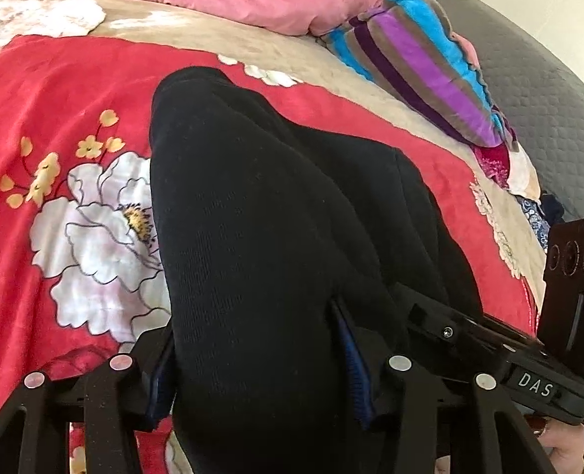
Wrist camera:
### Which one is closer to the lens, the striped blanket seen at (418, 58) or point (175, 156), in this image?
Point (175, 156)

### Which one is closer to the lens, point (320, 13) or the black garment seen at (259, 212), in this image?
The black garment seen at (259, 212)

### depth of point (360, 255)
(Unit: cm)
13.7 cm

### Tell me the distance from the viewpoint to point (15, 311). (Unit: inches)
4.7 in

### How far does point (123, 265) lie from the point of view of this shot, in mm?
175 mm

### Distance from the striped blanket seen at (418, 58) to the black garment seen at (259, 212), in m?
0.657 m

